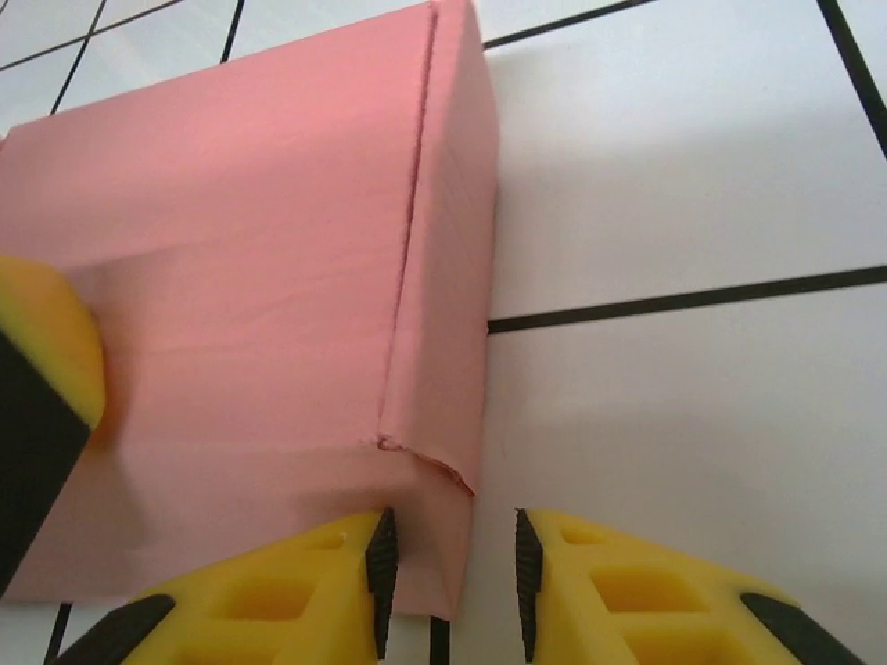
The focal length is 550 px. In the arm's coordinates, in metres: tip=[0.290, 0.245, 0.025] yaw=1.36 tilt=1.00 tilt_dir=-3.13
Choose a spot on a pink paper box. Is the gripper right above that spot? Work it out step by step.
Pink paper box: pixel (266, 220)
Spot straight below the gripper: (458, 541)
Offset right in the image ≈ -0.030 m
Offset up in the image ≈ 0.060 m
Image right, in the arm's axes = (cos(yaw), sin(yaw)) = (cos(1.36), sin(1.36)) = (0.209, 0.978)
Image up, in the arm's axes = (-sin(yaw), cos(yaw)) = (-0.978, 0.209)
Move = offset right · image right + offset up · image up = -0.030 · (0.209, 0.978) + 0.060 · (-0.978, 0.209) = (-0.065, -0.017) m
Target = tip + move = (0.290, 0.245) + (-0.065, -0.017) = (0.225, 0.228) m
Distance to move = √((-0.065)² + (-0.017)²) = 0.067 m
Lined up (within 0.02 m)? 0.067 ≥ 0.02, so no
